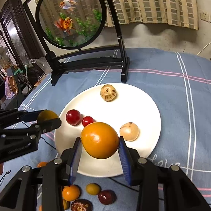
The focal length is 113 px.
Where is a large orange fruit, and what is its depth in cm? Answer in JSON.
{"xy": [99, 140], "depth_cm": 9.9}
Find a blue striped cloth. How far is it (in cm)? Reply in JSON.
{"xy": [193, 119], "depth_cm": 20.0}
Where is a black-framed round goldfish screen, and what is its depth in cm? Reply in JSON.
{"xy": [73, 19], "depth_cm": 28.9}
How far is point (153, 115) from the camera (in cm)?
22.9
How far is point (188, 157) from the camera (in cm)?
16.4
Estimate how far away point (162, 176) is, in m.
0.063
